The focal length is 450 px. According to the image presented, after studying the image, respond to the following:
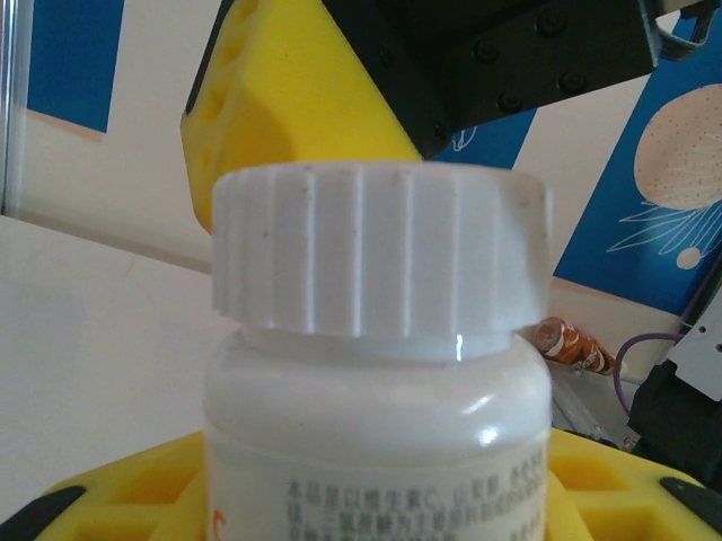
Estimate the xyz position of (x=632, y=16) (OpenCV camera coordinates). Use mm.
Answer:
(57, -54, 93)

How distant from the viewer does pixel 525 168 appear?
0.611m

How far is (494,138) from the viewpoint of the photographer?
1.953 ft

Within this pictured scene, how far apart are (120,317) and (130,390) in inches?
4.45

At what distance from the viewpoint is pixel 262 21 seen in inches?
3.38

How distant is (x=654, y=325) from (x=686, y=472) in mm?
427

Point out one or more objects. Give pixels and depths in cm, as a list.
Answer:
- white bottle (378, 418): 5.0 cm

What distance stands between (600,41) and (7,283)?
1.710ft

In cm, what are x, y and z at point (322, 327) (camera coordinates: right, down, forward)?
(-0.5, 0.7, 5.3)

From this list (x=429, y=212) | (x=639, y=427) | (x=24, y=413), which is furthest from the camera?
(x=639, y=427)

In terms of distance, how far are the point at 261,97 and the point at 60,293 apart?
0.457 m

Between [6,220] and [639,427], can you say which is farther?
[6,220]

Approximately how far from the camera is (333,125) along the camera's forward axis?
9.8 centimetres

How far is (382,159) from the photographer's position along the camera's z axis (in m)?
0.108

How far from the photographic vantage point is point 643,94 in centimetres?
58.4

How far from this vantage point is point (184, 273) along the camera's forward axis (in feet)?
1.858

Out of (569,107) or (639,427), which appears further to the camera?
(569,107)

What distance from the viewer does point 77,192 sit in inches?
23.67
